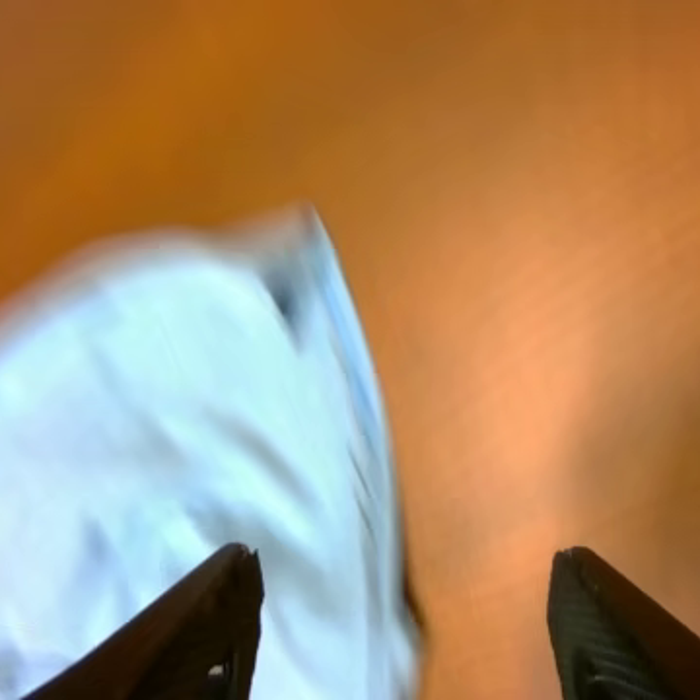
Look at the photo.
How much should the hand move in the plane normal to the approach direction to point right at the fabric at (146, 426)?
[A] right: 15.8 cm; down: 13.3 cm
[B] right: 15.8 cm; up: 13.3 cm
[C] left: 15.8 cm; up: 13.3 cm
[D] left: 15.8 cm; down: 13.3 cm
D
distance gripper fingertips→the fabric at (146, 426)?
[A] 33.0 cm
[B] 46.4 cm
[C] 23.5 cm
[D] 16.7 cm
A
